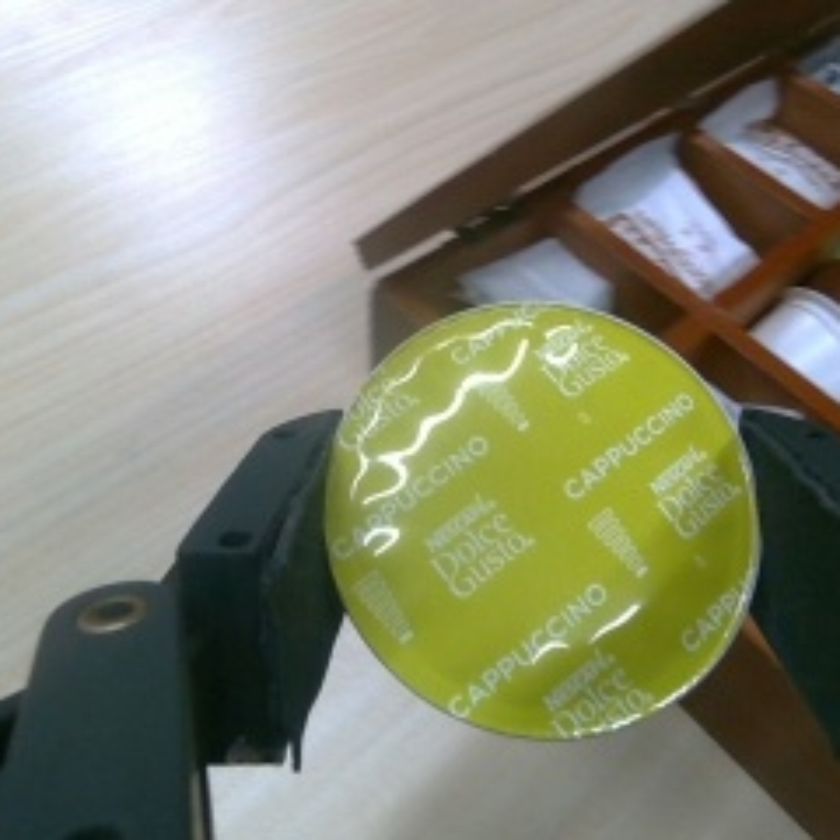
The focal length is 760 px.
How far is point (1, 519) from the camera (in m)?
0.210
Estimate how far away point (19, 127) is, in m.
0.298
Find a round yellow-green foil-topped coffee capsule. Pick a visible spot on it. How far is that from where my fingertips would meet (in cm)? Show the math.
Where the fingertips would meet: at (534, 470), depth: about 11.4 cm
Round yellow-green foil-topped coffee capsule: at (544, 505), depth: about 8.1 cm
Forward = object depth - fingertip depth = 8.1 - 11.4 = -3.3 cm
Right of the fingertips: about -0.2 cm
Down from the fingertips: about 0.2 cm
Straight-line distance = sqrt(forward^2 + right^2 + down^2) = sqrt((-3.3)^2 + (-0.2)^2 + 0.2^2) = 3.3 cm
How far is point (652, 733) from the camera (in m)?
0.196
